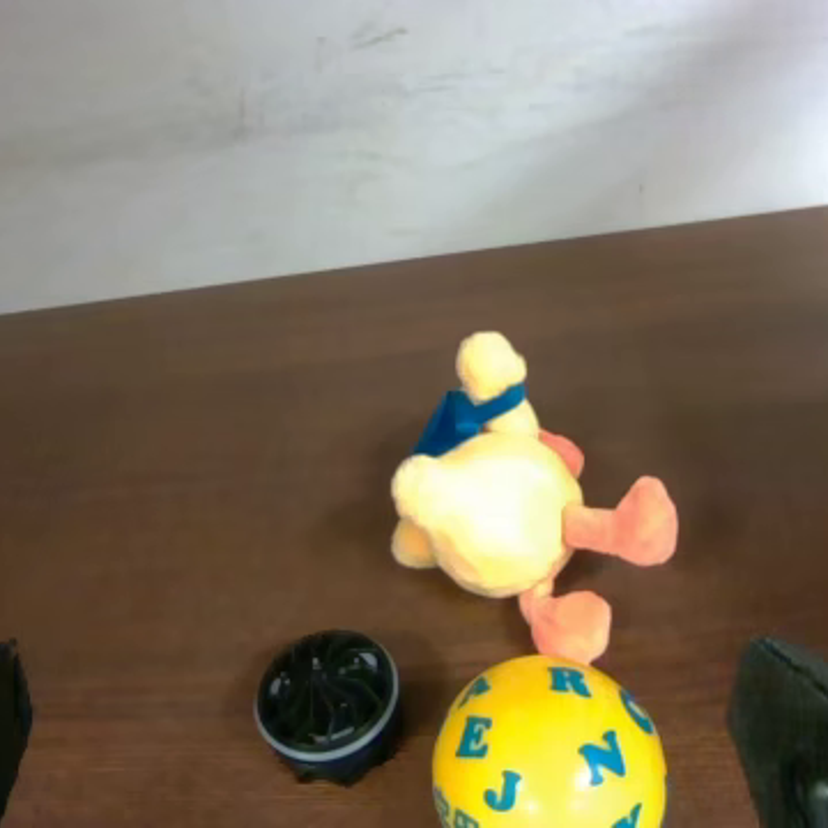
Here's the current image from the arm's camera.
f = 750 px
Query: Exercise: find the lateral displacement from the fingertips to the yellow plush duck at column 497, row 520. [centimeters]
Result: right 4.3 cm
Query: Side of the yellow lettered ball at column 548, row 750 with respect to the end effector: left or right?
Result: right
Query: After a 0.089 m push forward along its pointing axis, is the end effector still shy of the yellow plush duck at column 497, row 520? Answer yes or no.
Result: yes
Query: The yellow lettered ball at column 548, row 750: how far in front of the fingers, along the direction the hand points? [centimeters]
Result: 7.3 cm
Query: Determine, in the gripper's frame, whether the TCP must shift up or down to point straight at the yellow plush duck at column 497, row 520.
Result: down
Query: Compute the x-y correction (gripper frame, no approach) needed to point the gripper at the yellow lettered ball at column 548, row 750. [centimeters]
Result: right 4.6 cm and down 10.2 cm
